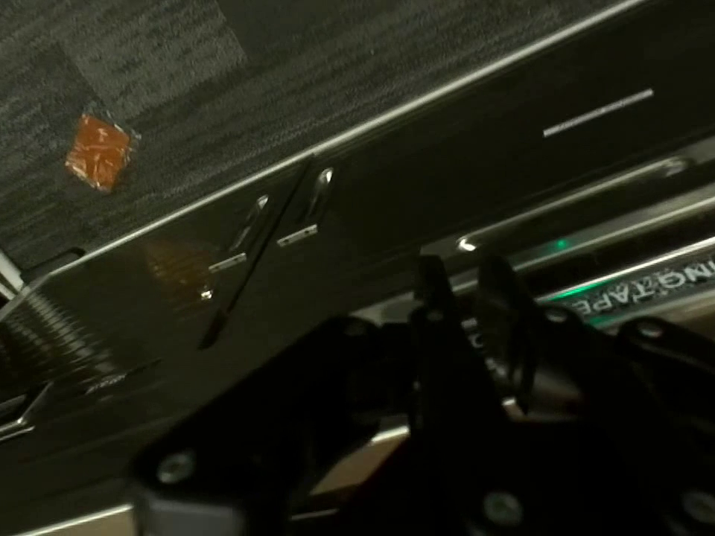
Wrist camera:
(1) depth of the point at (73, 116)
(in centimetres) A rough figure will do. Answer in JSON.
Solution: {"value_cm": 121}
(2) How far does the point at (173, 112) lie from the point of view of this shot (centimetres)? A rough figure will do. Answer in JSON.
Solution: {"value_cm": 119}
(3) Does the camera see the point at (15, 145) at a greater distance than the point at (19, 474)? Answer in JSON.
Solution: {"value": true}
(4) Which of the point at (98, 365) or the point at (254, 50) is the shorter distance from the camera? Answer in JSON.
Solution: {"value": "point at (98, 365)"}
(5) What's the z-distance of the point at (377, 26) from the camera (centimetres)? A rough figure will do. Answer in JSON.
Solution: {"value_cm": 107}
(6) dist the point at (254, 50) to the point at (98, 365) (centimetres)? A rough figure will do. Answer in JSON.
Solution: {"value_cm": 78}
